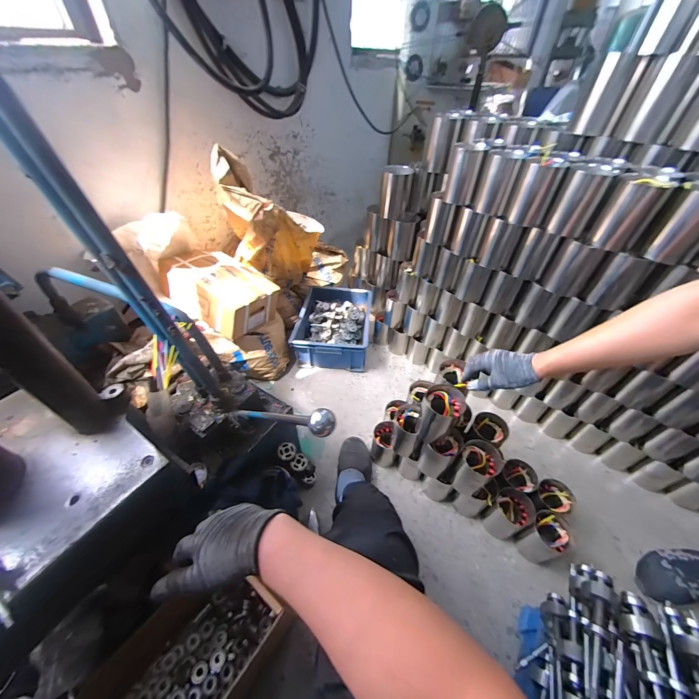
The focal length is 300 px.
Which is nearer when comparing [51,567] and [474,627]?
[51,567]

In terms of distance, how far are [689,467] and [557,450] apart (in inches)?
11.79

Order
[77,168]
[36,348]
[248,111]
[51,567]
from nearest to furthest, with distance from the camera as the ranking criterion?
1. [51,567]
2. [36,348]
3. [77,168]
4. [248,111]

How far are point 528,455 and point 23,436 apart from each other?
126.1 centimetres

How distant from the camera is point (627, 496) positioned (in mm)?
914

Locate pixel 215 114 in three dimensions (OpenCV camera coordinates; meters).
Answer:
(-0.469, -0.823, 1.040)

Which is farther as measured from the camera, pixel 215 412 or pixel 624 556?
pixel 624 556

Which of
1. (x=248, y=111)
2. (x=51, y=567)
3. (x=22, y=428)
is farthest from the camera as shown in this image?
(x=248, y=111)

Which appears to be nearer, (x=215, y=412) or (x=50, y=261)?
(x=215, y=412)

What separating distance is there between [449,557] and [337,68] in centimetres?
191.1

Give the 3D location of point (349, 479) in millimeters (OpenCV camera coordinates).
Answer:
(1, 363, 830)

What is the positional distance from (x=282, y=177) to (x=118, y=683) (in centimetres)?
166.3

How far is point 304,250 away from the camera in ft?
3.758

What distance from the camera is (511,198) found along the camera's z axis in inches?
28.81

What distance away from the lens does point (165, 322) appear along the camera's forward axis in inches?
20.30

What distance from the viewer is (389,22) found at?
156.1 cm

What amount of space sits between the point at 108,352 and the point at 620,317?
118.9 centimetres

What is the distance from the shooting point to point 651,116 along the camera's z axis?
0.725 metres

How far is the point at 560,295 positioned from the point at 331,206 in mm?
1393

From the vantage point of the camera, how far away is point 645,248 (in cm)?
64.1

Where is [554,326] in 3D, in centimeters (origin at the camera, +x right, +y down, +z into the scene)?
(56.8, -6.3, 82.1)

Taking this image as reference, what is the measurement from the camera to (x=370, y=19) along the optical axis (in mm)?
1520

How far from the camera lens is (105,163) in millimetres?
829
